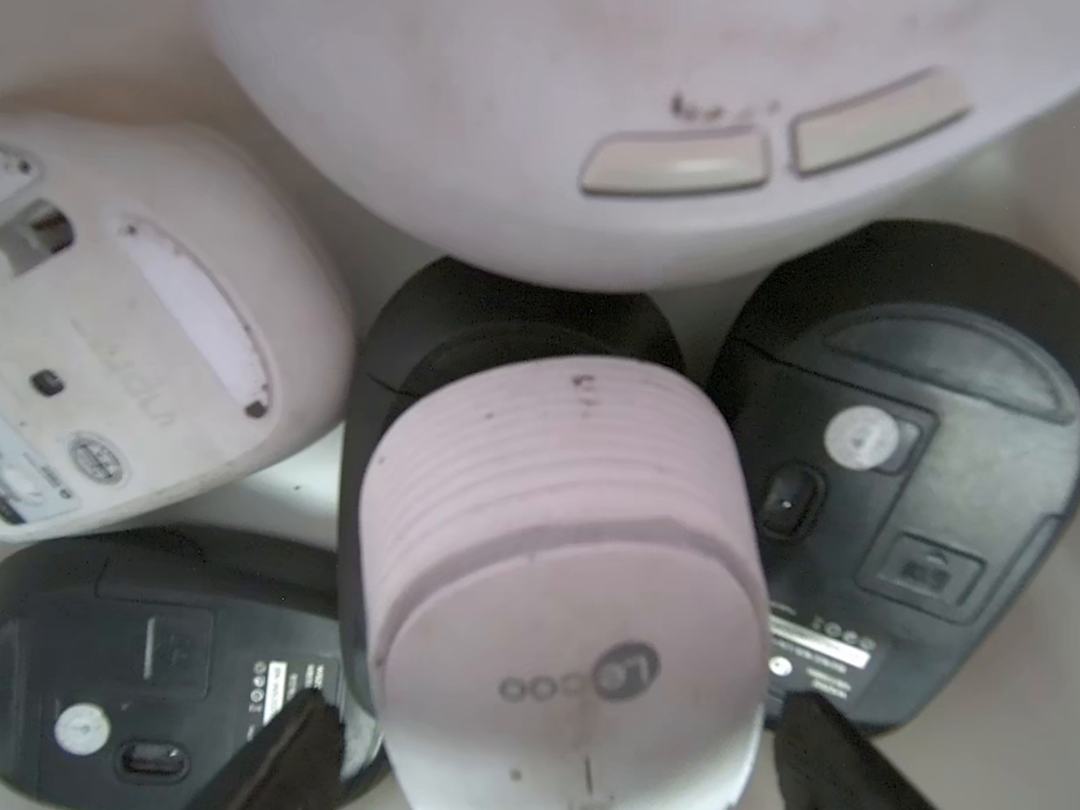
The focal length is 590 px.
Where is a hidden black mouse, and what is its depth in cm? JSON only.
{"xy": [510, 317], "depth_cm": 8.9}
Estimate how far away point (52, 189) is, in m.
0.08
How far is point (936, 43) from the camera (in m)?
0.06
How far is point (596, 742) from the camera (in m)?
0.08
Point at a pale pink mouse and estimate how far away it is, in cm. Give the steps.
Position in the image: (557, 590)
Edge pixels: (364, 642), (761, 568)
Span in pixels = √((761 - 364)² + (642 - 568)²) = 404 px
Real span ≈ 5.3 cm
Depth = focal length × real span / span in pixels = 590 × 5.3 / 404 = 7.7 cm
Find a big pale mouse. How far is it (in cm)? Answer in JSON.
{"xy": [647, 59], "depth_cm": 5.4}
